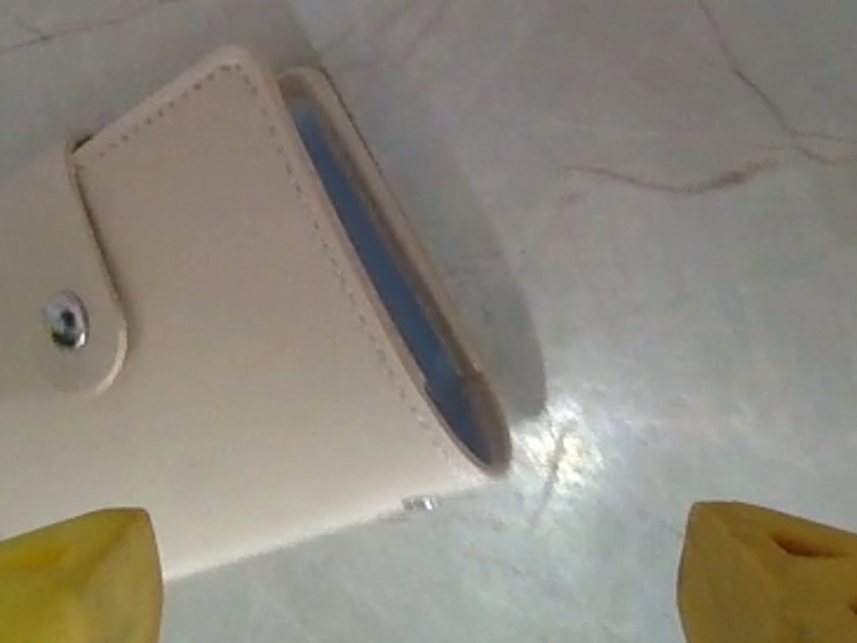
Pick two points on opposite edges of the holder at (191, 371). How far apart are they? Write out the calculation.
True size ≈ 7.6 cm
Opposite edges: (69, 143), (280, 544)
Size in pixels = sqrt((280 - 69)^2 + (544 - 143)^2) = 453 px
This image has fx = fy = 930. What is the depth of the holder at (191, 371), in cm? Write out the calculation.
Distance = focal length * true size / size in pixels = 930 * 7.6 / 453 = 15.6 cm
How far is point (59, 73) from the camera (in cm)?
17.5
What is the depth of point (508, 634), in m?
0.168
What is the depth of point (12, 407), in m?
0.165
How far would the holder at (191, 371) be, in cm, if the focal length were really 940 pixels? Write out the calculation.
Distance = focal length * true size / size in pixels = 940 * 7.6 / 453 = 15.8 cm
